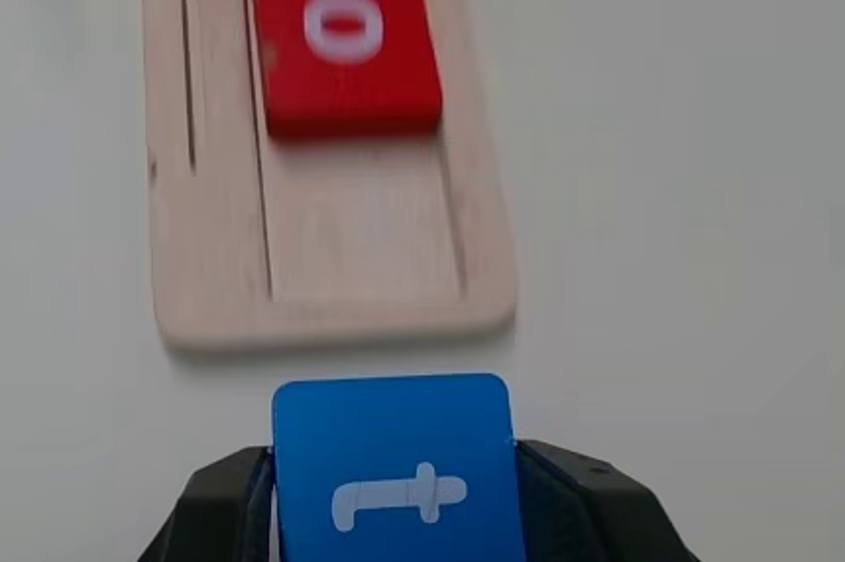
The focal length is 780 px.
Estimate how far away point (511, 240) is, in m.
0.139
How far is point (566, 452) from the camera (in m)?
0.094
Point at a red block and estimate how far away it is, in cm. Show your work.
Position in the image: (346, 38)
Endpoints: (261, 58), (432, 49)
Size in pixels = √((432 − 261)² + (58 − 49)²) = 171 px
True size ≈ 3.1 cm
Distance from the camera = focal length × true size ÷ size in pixels = 780 × 3.1 ÷ 171 = 14.1 cm
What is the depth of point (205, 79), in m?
0.142
